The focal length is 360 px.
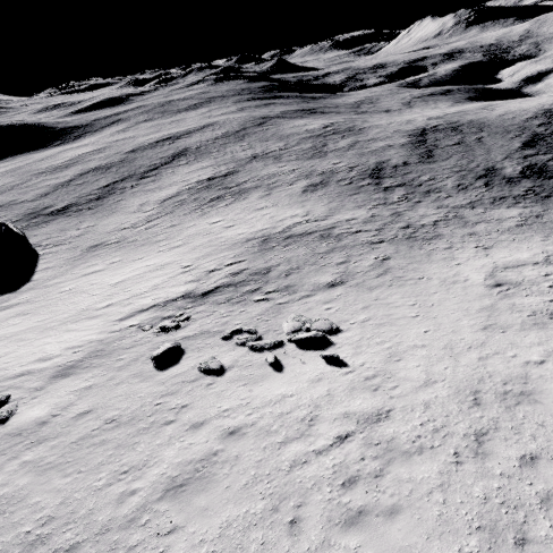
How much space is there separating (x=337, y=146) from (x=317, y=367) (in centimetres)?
4658

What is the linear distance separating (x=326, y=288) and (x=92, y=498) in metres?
13.4

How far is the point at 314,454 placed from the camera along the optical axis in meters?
9.01

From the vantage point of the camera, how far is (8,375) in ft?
50.5

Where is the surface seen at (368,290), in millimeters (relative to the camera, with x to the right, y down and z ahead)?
(4789, 681, 18492)

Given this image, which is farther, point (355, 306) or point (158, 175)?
point (158, 175)

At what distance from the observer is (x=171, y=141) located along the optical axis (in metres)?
79.3

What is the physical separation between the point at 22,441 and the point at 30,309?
15773 mm

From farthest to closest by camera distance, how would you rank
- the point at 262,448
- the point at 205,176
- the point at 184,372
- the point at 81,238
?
1. the point at 205,176
2. the point at 81,238
3. the point at 184,372
4. the point at 262,448

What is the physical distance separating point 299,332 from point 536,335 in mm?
8735

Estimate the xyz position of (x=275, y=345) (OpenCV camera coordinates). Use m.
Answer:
(0.02, 2.65, 14.48)

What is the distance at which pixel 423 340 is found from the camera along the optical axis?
526 inches

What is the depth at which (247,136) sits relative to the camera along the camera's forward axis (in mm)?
69479

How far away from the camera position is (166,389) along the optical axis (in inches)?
502

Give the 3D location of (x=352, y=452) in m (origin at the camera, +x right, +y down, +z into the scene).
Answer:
(1.86, 4.20, 8.88)

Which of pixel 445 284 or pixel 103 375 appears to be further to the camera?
pixel 445 284

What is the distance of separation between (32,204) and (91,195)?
1023 cm

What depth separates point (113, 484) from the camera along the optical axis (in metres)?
9.25

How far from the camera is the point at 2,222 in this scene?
38.4 m

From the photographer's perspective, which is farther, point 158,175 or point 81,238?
point 158,175

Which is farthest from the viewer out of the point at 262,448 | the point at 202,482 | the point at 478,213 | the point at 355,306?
the point at 478,213

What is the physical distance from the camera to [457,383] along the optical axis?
422 inches

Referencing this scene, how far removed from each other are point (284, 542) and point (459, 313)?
37.5 feet
